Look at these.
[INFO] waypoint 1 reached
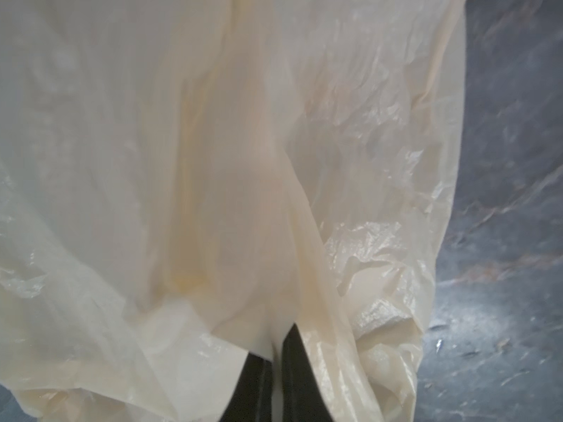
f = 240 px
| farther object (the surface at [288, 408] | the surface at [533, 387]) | surface at [533, 387] |
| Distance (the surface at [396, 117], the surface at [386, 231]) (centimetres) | 6 |
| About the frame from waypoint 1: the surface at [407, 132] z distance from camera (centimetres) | 12 |
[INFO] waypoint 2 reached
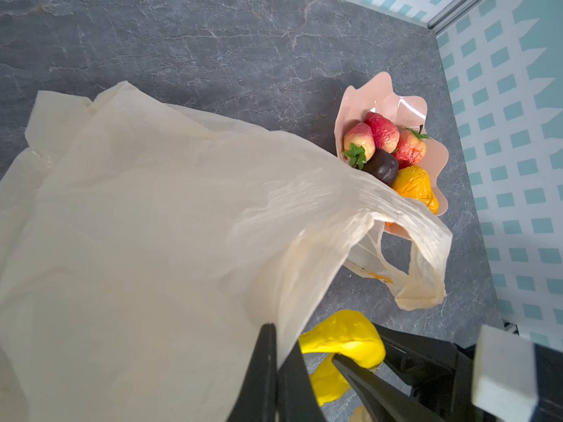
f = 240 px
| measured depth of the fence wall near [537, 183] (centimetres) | 53 |
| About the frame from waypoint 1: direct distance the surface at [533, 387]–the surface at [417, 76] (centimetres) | 18 |
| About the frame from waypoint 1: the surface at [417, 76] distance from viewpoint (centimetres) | 12 |
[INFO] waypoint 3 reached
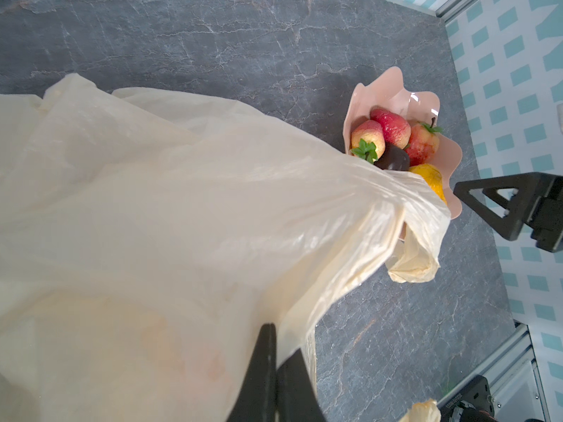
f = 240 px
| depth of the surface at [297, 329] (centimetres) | 9 |
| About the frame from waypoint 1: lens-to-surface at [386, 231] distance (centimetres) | 13 |
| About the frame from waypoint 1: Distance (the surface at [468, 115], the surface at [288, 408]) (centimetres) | 14 |
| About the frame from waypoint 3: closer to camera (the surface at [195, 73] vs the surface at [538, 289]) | surface at [195, 73] |
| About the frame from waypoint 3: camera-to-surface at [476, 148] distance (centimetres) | 61 |
